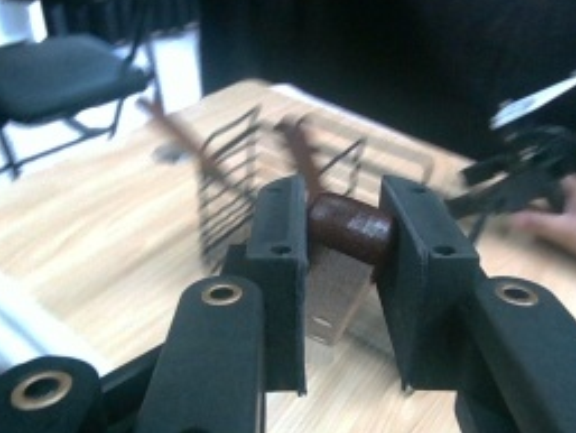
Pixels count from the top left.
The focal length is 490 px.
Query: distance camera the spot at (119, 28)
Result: Around 2392 mm.
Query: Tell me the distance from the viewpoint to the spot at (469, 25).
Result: Around 1318 mm.
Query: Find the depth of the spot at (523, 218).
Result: Around 504 mm.
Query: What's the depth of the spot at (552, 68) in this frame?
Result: Around 1222 mm.
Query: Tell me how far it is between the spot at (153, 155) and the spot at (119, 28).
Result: Around 2090 mm.
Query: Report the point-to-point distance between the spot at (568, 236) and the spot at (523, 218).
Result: Around 45 mm.
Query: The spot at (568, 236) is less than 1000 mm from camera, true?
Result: Yes.
